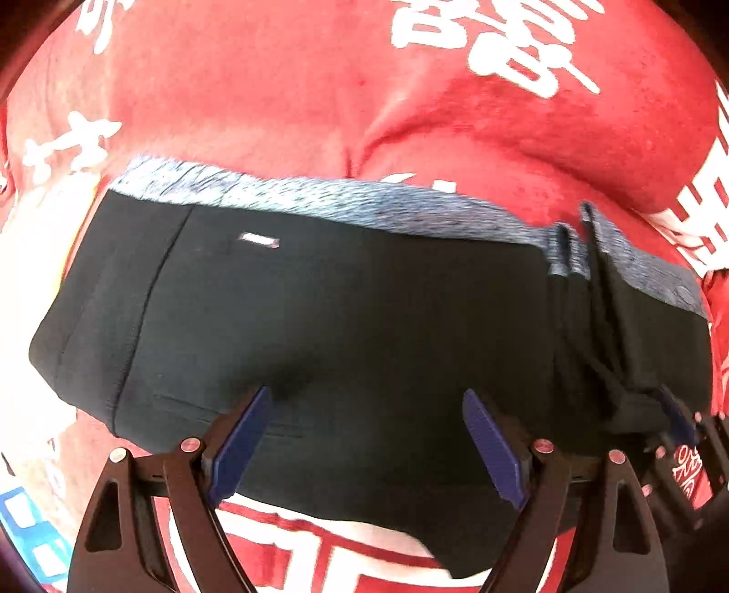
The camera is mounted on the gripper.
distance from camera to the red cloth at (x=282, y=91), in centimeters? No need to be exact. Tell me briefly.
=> Seen from the camera, the red cloth at (x=282, y=91) lies at a depth of 18 cm.
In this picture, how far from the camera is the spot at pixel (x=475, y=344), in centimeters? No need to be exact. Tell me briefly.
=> Seen from the camera, the spot at pixel (x=475, y=344) lies at a depth of 14 cm.
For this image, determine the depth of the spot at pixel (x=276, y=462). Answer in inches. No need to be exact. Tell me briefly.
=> From the viewpoint of this photo, the spot at pixel (x=276, y=462) is 4 in away.
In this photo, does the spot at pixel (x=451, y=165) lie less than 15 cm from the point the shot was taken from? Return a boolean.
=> false
